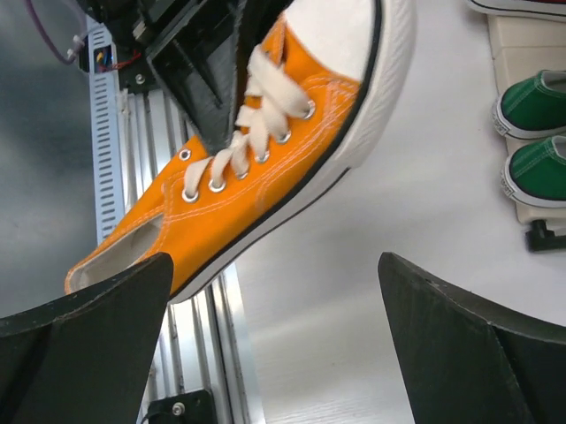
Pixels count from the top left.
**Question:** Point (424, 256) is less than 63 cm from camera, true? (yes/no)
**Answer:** yes

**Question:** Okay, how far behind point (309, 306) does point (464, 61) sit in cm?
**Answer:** 7.7 cm

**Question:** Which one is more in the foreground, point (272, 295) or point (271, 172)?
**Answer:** point (271, 172)

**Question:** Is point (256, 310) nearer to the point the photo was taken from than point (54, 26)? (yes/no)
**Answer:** yes

